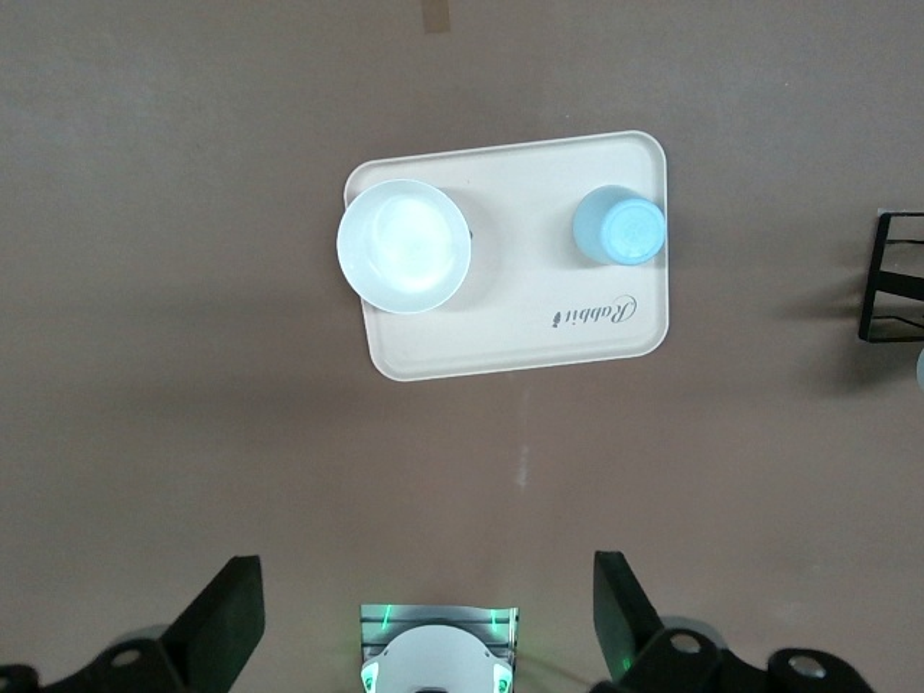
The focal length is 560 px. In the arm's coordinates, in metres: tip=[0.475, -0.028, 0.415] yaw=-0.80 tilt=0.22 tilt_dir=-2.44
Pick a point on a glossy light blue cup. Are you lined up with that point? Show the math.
Glossy light blue cup: at (621, 230)
Where the gripper would land: (462, 288)
Error right in the image ~ 0.136 m
Error up in the image ~ 0.064 m
Image right, in the arm's axes = (cos(yaw), sin(yaw)) = (cos(-0.80), sin(-0.80)) = (0.697, -0.717)
Image up, in the arm's axes = (-sin(yaw), cos(yaw)) = (0.717, 0.697)
Move = error right * image right + error up * image up = 0.136 * (0.697, -0.717) + 0.064 * (0.717, 0.697) = (0.141, -0.053) m
Target = tip + move = (0.475, -0.028) + (0.141, -0.053) = (0.616, -0.081) m
Distance to move = sqrt(0.141**2 + (-0.053)**2) = 0.151 m
Lined up (within 0.02 m)? 0.151 >= 0.02, so no
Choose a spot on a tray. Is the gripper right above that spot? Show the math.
Tray: at (534, 303)
Where the gripper would land: (462, 288)
Error right in the image ~ 0.073 m
Error up in the image ~ -0.017 m
Image right, in the arm's axes = (cos(yaw), sin(yaw)) = (cos(-0.80), sin(-0.80)) = (0.697, -0.717)
Image up, in the arm's axes = (-sin(yaw), cos(yaw)) = (0.717, 0.697)
Move = error right * image right + error up * image up = 0.073 * (0.697, -0.717) + (-0.017) * (0.717, 0.697) = (0.039, -0.064) m
Target = tip + move = (0.475, -0.028) + (0.039, -0.064) = (0.514, -0.092) m
Distance to move = sqrt(0.039**2 + (-0.064)**2) = 0.075 m
Lined up (within 0.02 m)? 0.075 >= 0.02, so no
